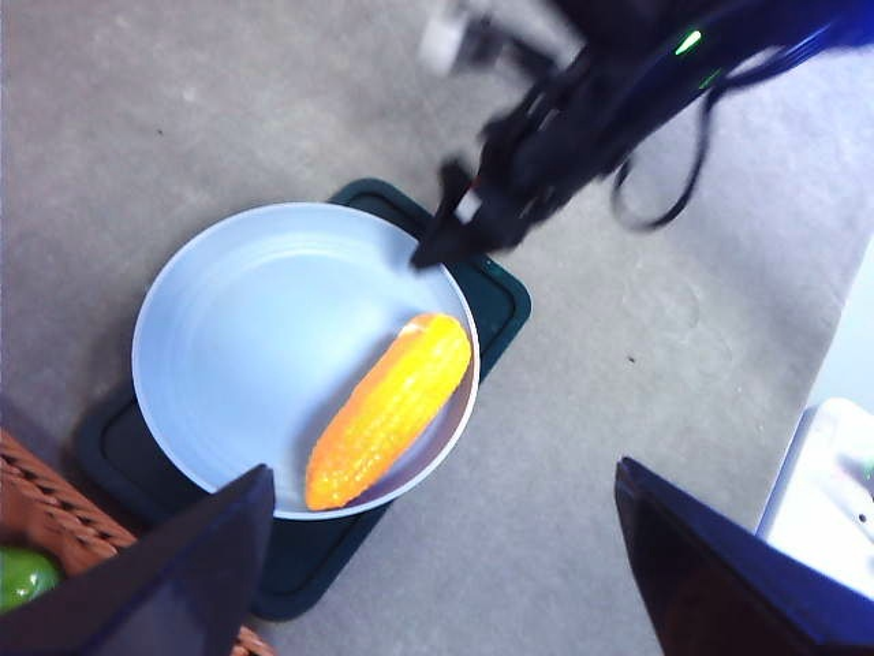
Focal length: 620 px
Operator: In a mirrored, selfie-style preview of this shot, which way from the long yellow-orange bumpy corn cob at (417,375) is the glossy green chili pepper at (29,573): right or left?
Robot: right
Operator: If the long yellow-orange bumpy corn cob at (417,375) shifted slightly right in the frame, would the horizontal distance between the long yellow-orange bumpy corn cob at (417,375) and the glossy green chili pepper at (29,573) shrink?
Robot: no
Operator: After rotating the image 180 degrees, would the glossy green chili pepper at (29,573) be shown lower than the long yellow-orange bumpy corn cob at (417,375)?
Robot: no
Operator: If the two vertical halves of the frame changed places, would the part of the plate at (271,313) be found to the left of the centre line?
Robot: no
